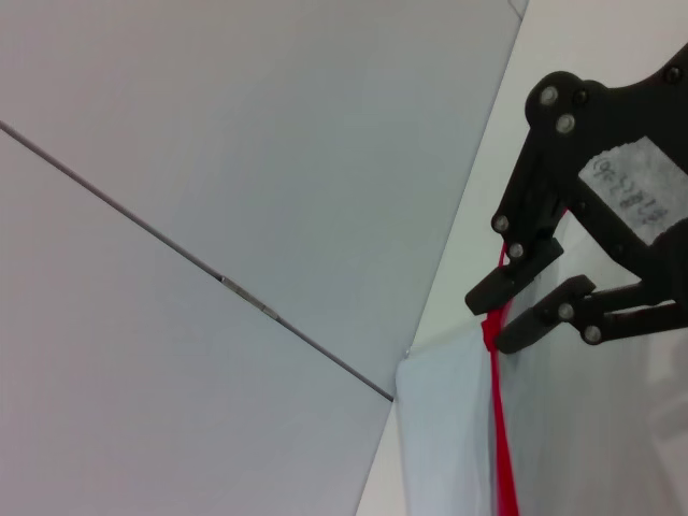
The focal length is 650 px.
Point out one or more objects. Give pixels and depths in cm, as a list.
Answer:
- zipper (502, 453): 37.5 cm

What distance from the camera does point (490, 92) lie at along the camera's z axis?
1.892 feet

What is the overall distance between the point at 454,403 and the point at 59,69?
0.981 ft

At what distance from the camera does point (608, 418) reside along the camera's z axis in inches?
13.49

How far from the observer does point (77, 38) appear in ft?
1.092

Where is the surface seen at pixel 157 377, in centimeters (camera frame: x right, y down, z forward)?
(-9.7, 6.3, 35.5)

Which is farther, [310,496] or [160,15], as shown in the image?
[310,496]

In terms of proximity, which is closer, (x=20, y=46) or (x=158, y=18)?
(x=20, y=46)

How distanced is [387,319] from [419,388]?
0.178 ft

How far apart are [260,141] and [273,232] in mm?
57

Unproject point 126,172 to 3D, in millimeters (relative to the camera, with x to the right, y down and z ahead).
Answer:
(-111, -47, 348)

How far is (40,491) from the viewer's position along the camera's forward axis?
313mm

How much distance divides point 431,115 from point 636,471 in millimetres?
303

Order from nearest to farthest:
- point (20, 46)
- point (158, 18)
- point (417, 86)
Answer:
point (20, 46) → point (158, 18) → point (417, 86)

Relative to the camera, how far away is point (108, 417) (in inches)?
13.22

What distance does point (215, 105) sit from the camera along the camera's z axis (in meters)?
0.385

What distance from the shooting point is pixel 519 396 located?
391mm

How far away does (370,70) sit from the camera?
472 mm
